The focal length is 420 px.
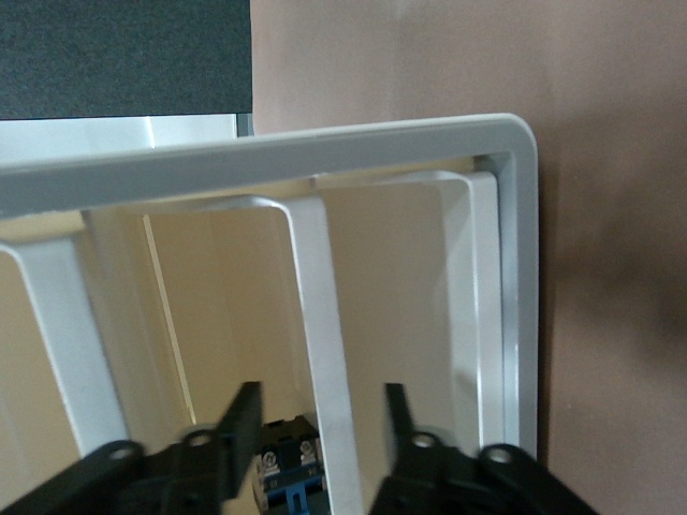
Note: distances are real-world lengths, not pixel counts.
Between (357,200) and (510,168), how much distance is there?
0.14 metres

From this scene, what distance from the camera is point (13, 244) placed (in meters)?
0.10

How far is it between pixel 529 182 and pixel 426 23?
0.11m

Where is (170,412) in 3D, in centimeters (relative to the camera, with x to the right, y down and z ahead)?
(-8.4, 7.1, 19.5)

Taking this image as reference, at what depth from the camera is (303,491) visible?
20.7 cm

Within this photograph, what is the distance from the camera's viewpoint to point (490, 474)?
10.3 centimetres

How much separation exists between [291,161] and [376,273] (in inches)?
6.48

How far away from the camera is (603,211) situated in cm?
13.8

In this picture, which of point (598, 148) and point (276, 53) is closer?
point (598, 148)

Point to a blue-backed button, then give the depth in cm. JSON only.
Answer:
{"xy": [288, 472], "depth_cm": 20.9}

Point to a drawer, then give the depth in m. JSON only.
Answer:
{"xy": [323, 355], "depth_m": 0.142}

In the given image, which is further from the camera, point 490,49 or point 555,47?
point 490,49

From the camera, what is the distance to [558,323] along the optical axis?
162mm

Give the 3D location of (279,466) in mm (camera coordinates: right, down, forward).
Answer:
(-34, 103, 209)

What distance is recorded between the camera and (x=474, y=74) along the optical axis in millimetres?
181

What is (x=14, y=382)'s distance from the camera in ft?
0.50

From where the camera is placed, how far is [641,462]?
0.461 ft

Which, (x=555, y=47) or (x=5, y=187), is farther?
(x=555, y=47)

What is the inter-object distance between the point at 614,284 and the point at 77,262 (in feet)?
0.54
